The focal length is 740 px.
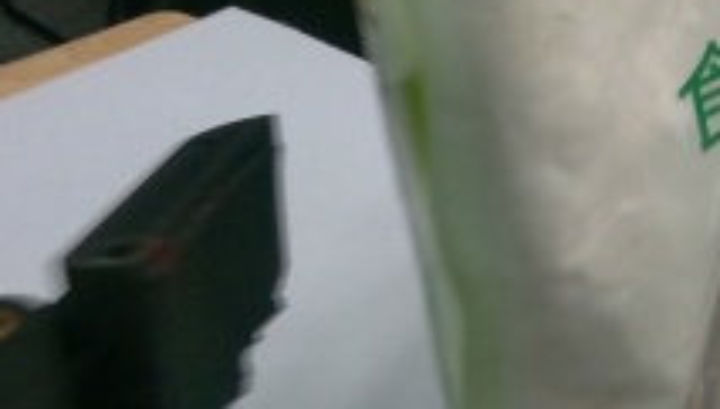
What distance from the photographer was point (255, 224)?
0.298 feet

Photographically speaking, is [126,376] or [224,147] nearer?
[126,376]

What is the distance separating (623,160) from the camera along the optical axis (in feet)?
0.238

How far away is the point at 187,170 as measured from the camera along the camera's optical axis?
3.49 inches

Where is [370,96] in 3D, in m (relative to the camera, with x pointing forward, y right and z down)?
(0.541, 0.009, -0.080)

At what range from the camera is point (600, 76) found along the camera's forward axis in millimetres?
68

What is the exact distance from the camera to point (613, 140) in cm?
7.1

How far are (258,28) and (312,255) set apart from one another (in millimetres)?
270

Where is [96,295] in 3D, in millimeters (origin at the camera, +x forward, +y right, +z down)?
(71, -23, 8)

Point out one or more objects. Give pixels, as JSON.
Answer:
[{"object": "bag", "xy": [569, 157]}]

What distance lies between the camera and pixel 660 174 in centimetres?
7.6

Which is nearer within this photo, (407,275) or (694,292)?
(694,292)

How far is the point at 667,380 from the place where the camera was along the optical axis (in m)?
0.085

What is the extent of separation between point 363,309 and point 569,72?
317 millimetres

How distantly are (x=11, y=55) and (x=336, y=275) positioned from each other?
1637 mm

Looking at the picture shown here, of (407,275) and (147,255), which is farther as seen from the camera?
(407,275)

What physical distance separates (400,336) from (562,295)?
29.2cm

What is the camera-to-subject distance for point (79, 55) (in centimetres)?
57.6
